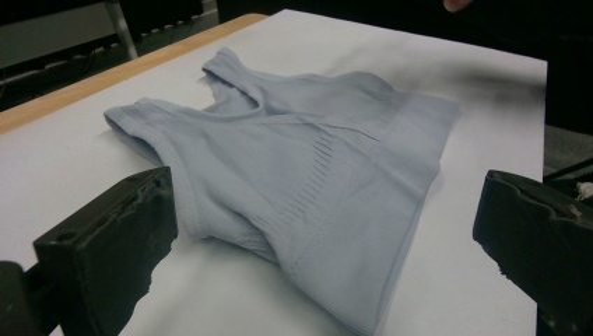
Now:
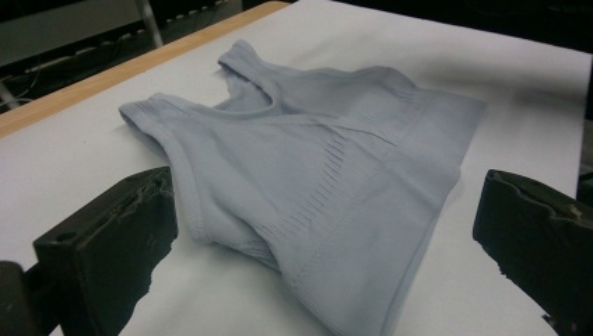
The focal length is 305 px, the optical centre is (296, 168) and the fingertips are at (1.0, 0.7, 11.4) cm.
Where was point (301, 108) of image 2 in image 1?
[287, 109]
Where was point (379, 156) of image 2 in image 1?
[365, 151]
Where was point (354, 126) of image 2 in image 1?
[340, 124]
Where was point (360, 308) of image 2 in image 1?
[356, 290]
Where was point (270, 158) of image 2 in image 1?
[261, 156]
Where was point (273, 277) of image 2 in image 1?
[270, 268]
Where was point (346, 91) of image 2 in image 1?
[328, 94]
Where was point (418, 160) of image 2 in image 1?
[401, 154]
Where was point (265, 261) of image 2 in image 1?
[261, 253]
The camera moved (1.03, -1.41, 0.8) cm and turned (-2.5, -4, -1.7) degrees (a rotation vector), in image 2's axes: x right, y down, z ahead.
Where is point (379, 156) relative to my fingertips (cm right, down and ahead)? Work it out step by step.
Match in image 1: (365, 151)
Lens distortion: small
With the camera's turn undone = (365, 151) rotated by (2.5, 4, 1.7) degrees = (389, 140)
Disparity in y = 140 - 156 = -16 px
Pixels from centre = 140 - 168 = -28 px
Depth = (focal length · move down - pixels from centre · move ahead) / disparity = (305 · (-1.41) - (-28) · 0.8) / (-16) = (-430.05 - (-22.4)) / (-16) = -407.65 / (-16) = 25.5 cm
Right of the camera = (x - centre x) · depth / focal length = (379 - 296) · 25.5 / 305 = 6.9 cm
Down from the camera = (y - centre y) · depth / focal length = (156 - 168) · 25.5 / 305 = -1.0 cm
Offset = (right, down, depth) - fingertips = (6.9, -1.0, 25.5) - (1.0, 0.7, 11.4) = (5.9, -1.7, 14.1) cm
Between the fingers? no
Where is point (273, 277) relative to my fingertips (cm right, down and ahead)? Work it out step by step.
Match in image 1: (270, 268)
Lens distortion: small
With the camera's turn undone = (270, 268) rotated by (2.5, 4, 1.7) degrees = (289, 253)
Disparity in y = 253 - 277 = -24 px
Pixels from centre = 253 - 168 = 85 px
Depth = (focal length · move down - pixels from centre · move ahead) / disparity = (305 · (-1.41) - 85 · 0.8) / (-24) = (-430.05 - 68) / (-24) = -498.05 / (-24) = 20.8 cm
Right of the camera = (x - centre x) · depth / focal length = (273 - 296) · 20.8 / 305 = -1.6 cm
Down from the camera = (y - centre y) · depth / focal length = (277 - 168) · 20.8 / 305 = 7.4 cm
Offset = (right, down, depth) - fingertips = (-1.6, 7.4, 20.8) - (1.0, 0.7, 11.4) = (-2.6, 6.7, 9.4) cm
Between the fingers? no
